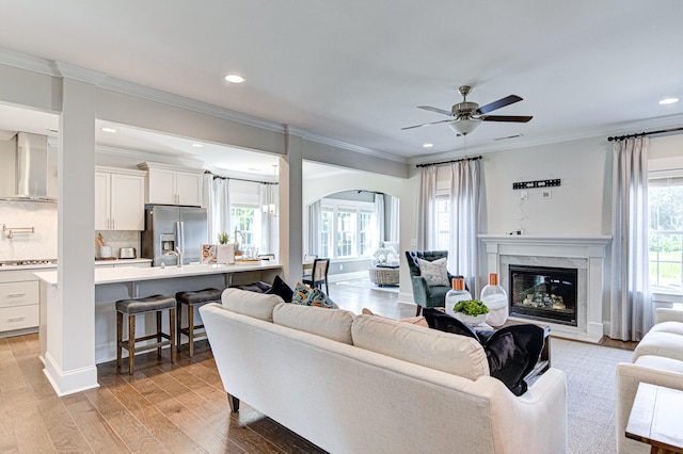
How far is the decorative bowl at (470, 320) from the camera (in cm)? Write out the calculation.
Endpoints: (453, 315), (487, 316)
Actual size ≈ 28.3 cm
Size in the image = √((487 − 453)² + (316 − 315)²) = 34 px
Focal length ≈ 380 px
Distance from the camera = focal length × actual size ÷ size in the image = 380 × 28.3 ÷ 34 = 316.3 cm
